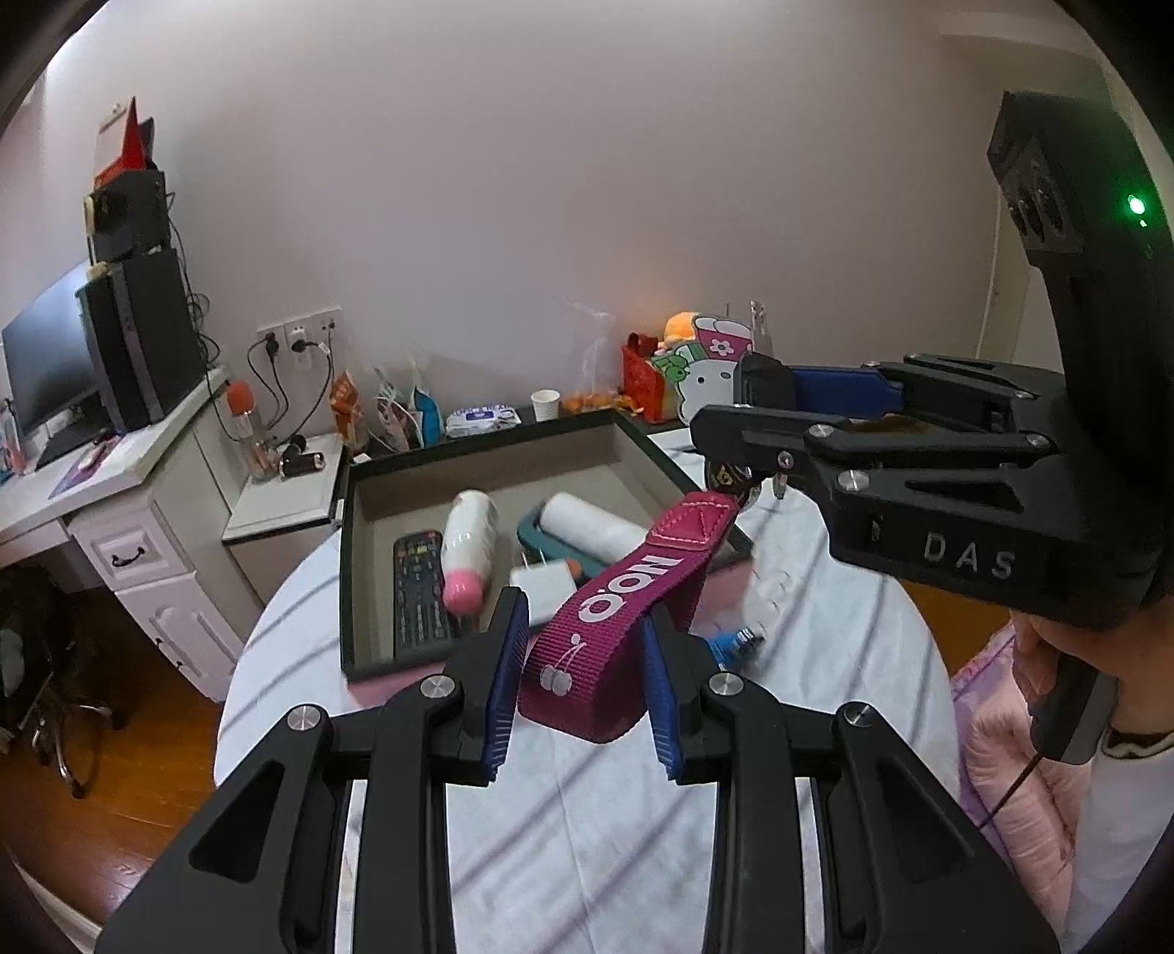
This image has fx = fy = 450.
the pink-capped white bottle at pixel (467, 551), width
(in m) 0.039 m.
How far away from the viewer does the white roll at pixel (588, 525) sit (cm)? 34.4 cm.
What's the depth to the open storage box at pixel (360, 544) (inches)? 13.9 in.
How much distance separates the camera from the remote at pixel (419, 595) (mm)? 315 mm.
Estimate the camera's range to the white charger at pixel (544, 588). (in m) 0.283 m.
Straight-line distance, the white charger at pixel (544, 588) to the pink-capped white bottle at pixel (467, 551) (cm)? 6.9 cm.
